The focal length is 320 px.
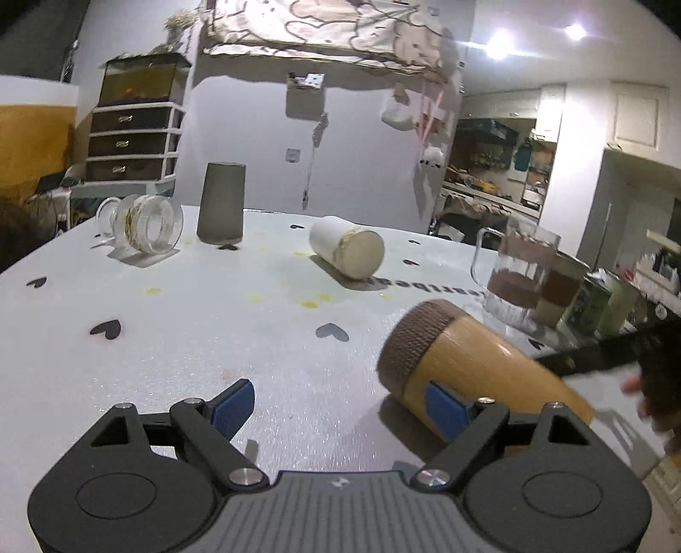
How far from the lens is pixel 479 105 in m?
2.437

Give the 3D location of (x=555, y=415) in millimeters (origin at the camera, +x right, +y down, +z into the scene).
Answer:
(66, 32, 77)

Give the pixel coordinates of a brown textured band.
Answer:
[417, 340]

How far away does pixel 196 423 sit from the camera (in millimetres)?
80

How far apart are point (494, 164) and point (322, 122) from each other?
2.587m

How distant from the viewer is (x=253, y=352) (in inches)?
8.72

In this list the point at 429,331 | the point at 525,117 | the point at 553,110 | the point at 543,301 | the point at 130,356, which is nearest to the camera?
the point at 429,331

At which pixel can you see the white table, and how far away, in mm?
[213,323], 242 mm

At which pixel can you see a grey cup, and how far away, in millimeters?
(221, 204), 415 millimeters

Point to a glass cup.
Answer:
(147, 226)

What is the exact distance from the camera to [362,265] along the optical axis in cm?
37.1

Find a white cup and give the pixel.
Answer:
(347,247)

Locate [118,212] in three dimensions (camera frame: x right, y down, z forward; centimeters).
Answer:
(-26.7, -11.7, 30.2)

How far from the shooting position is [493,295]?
0.367 metres

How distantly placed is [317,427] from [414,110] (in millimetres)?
1310

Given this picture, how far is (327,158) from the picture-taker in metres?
1.142

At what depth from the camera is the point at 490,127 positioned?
7.752ft

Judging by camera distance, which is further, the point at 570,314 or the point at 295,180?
the point at 295,180

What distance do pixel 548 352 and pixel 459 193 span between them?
292.2cm

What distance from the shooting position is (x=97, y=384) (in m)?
0.151

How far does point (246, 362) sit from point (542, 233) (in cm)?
35.5

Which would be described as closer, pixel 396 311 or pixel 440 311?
pixel 440 311
